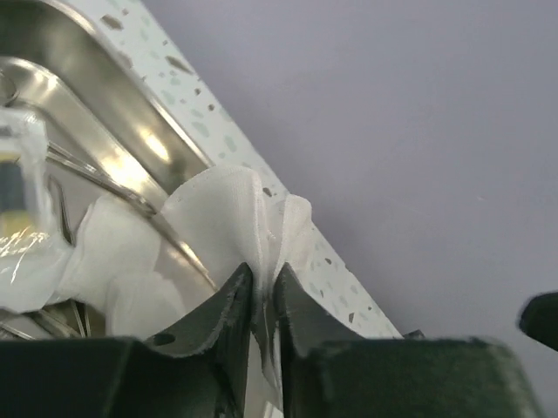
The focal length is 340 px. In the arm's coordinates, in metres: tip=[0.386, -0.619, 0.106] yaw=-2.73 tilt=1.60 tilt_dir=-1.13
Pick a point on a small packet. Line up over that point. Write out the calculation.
Small packet: pixel (36, 252)
Going straight down, the gripper lands at: (265, 267)
Offset right in the image ~ -0.072 m
Offset up in the image ~ 0.004 m
Image right, in the arm's axes = (cos(yaw), sin(yaw)) = (cos(-2.73), sin(-2.73)) = (-0.916, -0.400)
Image up, in the arm's axes = (-sin(yaw), cos(yaw)) = (0.400, -0.916)
Move = offset right * image right + offset up * image up = -0.072 * (-0.916, -0.400) + 0.004 * (0.400, -0.916) = (0.068, 0.025) m
Goal = tip + move = (0.386, -0.619) + (0.068, 0.025) = (0.454, -0.594) m
Length of the move = sqrt(0.068**2 + 0.025**2) = 0.072 m
Lined up to begin with (within 0.02 m)? 0.072 >= 0.02, so no
